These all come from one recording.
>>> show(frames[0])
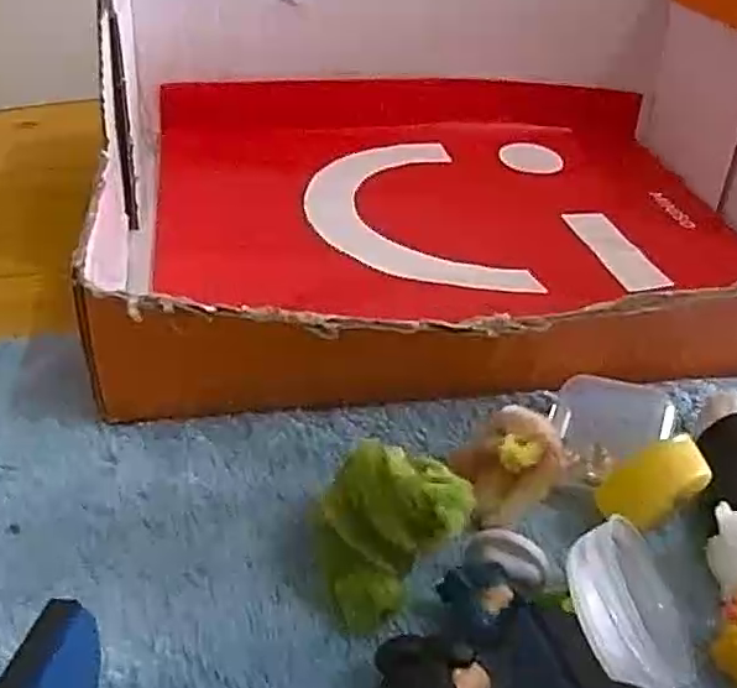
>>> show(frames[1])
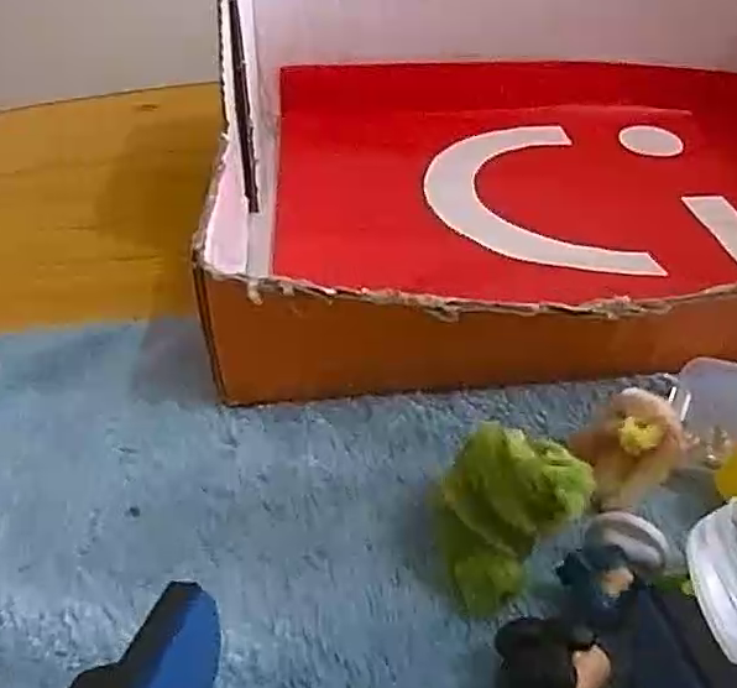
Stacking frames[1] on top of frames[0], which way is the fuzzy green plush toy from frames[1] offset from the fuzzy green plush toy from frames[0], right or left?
right
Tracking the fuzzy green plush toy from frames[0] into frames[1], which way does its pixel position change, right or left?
right
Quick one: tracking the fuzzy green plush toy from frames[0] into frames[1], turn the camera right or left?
right
